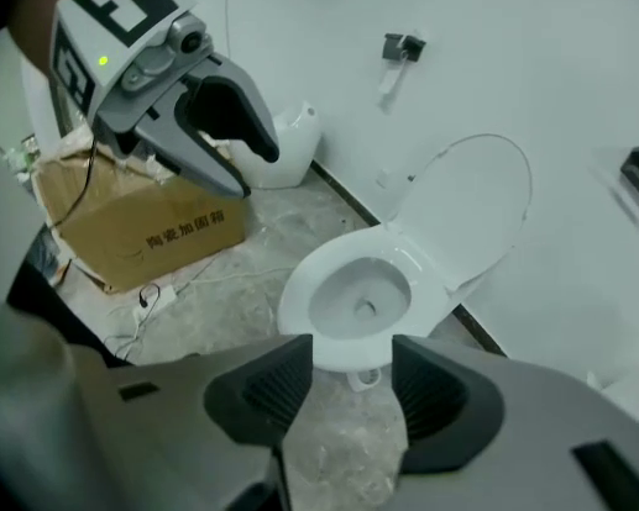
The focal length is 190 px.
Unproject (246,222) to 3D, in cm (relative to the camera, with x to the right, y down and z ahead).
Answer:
(-47.6, -20.7, 118.0)

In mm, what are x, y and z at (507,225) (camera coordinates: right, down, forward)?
(497, -75, 345)

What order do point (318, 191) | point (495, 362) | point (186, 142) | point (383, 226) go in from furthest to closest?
1. point (318, 191)
2. point (383, 226)
3. point (186, 142)
4. point (495, 362)

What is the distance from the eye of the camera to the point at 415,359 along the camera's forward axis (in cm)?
7.0

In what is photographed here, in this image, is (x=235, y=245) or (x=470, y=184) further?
(x=235, y=245)

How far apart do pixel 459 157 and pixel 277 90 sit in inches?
66.96

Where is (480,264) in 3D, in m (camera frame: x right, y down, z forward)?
(0.459, 0.034, 0.420)

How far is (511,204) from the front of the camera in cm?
32.7

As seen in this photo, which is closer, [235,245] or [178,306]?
[178,306]

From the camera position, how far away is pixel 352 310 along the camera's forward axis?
70.5 cm

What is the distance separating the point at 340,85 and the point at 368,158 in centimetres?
63.8

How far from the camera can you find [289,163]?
4.205ft

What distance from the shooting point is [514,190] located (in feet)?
1.022

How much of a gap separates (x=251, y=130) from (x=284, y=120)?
1.489 meters

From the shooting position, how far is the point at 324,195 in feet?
4.961

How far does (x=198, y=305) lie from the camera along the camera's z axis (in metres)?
0.814

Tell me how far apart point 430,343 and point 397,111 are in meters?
1.170

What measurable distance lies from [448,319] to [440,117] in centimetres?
109.4

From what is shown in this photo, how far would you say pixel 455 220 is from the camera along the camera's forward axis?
464 millimetres

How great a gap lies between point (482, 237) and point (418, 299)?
0.262 meters

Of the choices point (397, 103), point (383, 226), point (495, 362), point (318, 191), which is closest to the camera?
point (495, 362)

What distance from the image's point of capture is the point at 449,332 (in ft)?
2.821

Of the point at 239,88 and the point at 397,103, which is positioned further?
the point at 397,103
